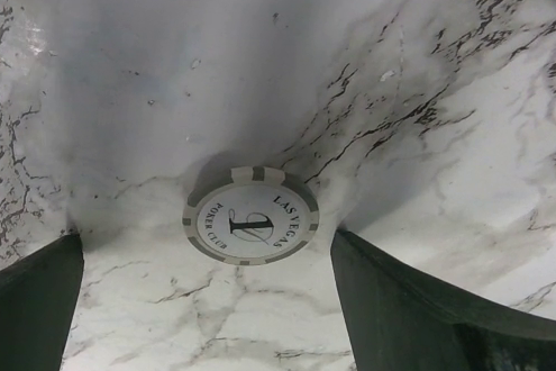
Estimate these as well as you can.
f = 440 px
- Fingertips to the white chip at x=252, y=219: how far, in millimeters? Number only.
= 18
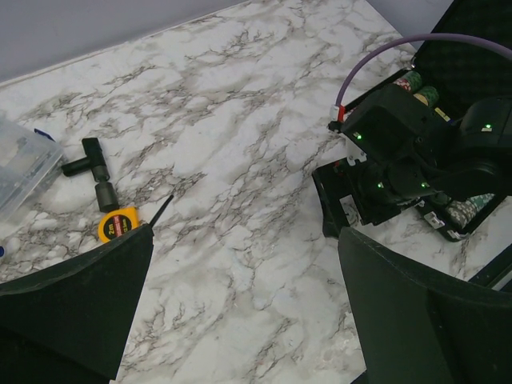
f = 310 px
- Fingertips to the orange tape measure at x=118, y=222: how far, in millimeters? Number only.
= 365
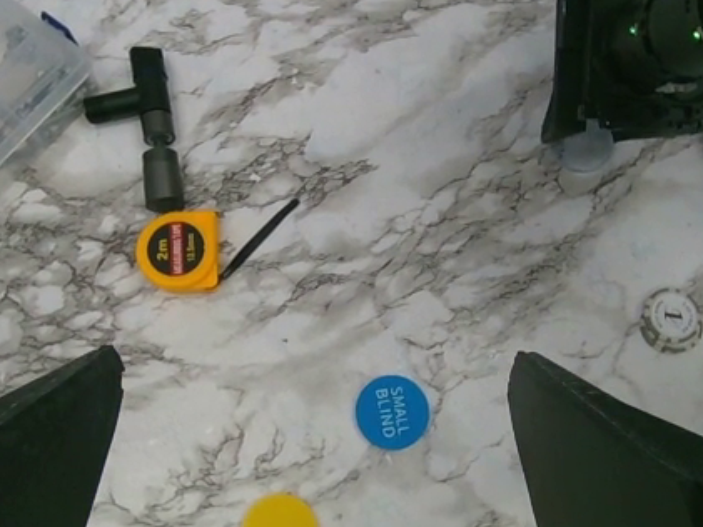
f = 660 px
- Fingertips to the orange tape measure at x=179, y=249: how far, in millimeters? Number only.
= 325
